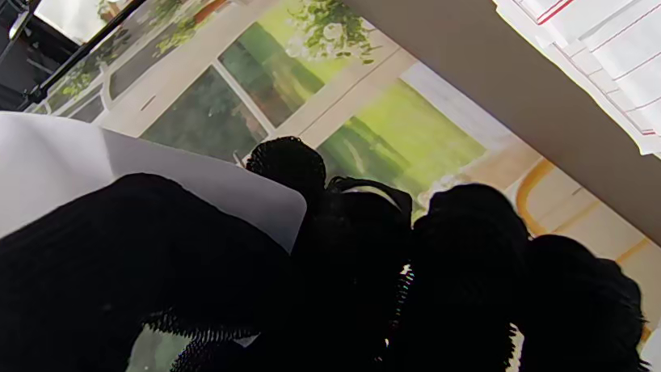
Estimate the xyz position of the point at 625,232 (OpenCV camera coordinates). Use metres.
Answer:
(0.282, 0.044, 0.450)

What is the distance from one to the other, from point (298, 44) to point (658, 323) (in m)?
0.585

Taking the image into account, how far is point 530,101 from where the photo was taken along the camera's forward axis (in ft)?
1.371

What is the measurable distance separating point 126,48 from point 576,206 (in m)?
0.889

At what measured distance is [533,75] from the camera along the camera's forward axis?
1.217ft

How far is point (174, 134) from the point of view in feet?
2.423

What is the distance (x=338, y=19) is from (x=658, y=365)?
593mm

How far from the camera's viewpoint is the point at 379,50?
661mm

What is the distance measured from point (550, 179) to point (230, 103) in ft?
1.578

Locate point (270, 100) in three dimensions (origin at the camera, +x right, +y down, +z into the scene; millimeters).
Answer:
(-97, -135, 693)

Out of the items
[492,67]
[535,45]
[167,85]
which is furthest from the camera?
[167,85]

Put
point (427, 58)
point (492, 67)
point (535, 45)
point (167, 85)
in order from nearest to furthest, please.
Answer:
point (535, 45) < point (492, 67) < point (427, 58) < point (167, 85)

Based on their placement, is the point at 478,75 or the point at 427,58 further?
the point at 427,58

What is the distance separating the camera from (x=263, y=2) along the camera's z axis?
81.5 centimetres

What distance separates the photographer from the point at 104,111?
84.3 centimetres

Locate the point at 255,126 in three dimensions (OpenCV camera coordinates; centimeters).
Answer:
(-11.8, -9.2, 67.7)

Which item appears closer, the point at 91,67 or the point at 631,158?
the point at 631,158

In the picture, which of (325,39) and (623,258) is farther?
(325,39)

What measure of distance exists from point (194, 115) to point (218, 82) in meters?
0.074

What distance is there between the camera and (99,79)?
2.965 ft

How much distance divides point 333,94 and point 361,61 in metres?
0.068

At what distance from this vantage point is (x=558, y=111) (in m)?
0.385

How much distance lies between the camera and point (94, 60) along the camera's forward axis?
950 millimetres
